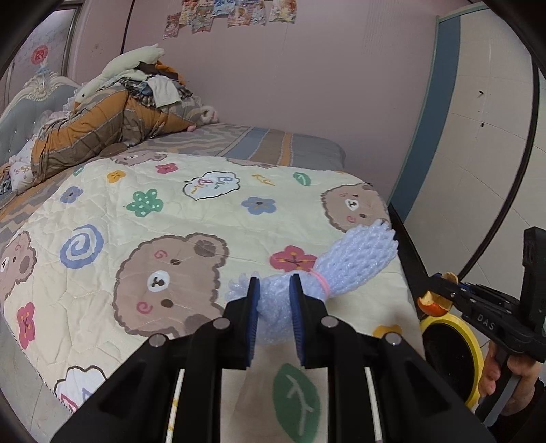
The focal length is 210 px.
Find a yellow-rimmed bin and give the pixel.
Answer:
(454, 344)

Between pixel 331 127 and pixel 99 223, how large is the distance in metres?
1.660

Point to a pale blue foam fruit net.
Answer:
(355,259)

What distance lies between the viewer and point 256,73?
1.328 m

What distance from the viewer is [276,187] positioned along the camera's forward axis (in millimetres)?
594

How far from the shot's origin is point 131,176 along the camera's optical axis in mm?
480

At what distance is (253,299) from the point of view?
0.323ft

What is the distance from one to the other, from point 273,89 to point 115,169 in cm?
140.5

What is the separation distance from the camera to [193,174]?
1.937 ft

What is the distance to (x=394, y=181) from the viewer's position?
163.6 centimetres

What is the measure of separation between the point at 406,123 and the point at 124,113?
2017mm

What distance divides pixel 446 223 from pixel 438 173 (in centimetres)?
36.6

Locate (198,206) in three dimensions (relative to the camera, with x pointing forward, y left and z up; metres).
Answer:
(0.457, 0.171, 0.058)

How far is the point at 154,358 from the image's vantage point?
5.4 centimetres

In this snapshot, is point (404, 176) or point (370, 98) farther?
point (404, 176)

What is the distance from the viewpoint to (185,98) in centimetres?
112.5

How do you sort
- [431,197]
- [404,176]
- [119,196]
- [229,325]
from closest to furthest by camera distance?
1. [229,325]
2. [119,196]
3. [431,197]
4. [404,176]

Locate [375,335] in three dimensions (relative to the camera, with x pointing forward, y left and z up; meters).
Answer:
(0.264, -0.155, -0.158)

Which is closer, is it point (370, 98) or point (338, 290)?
point (338, 290)
